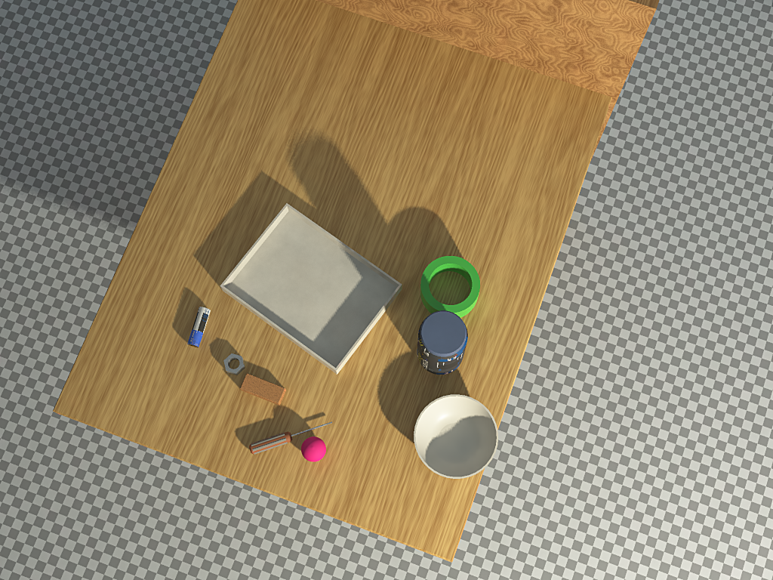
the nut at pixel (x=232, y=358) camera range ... 6.5 feet.
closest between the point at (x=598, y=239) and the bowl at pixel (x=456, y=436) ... The bowl at pixel (x=456, y=436).
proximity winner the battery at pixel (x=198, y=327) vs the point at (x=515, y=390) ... The battery at pixel (x=198, y=327).
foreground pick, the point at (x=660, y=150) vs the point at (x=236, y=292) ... The point at (x=236, y=292).
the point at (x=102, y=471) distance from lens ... 8.4 feet.
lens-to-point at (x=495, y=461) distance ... 8.3 feet.
